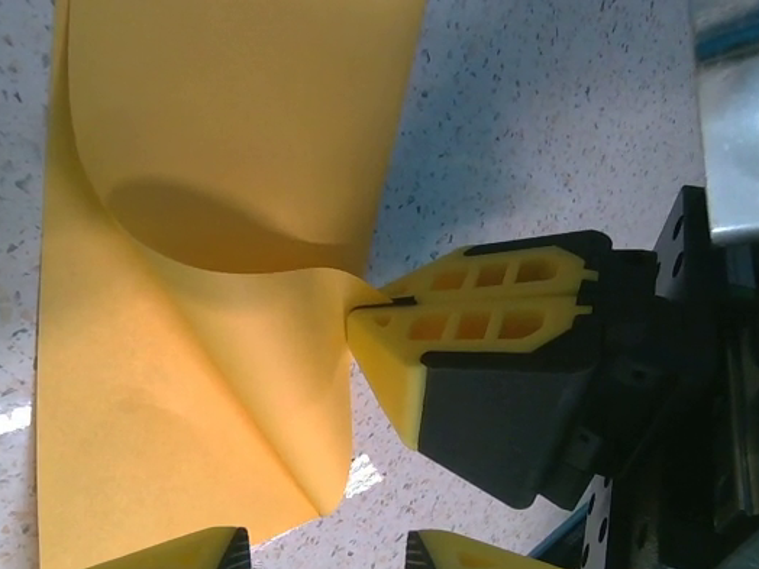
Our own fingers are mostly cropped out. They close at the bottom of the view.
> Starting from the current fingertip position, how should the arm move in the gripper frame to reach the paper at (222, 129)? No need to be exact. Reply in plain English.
25 millimeters left, 58 millimeters up and 72 millimeters forward in the hand's frame.
